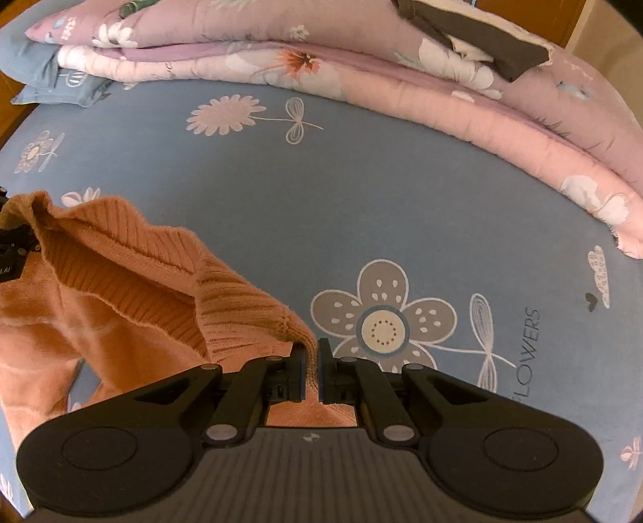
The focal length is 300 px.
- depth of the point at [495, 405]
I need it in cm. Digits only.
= 6.2
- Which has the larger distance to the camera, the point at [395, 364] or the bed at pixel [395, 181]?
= bed at pixel [395, 181]
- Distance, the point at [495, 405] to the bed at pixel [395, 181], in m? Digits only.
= 0.394
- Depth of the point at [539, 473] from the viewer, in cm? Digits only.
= 3.7
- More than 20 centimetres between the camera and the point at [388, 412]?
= No
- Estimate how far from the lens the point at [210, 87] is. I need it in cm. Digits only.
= 50.2
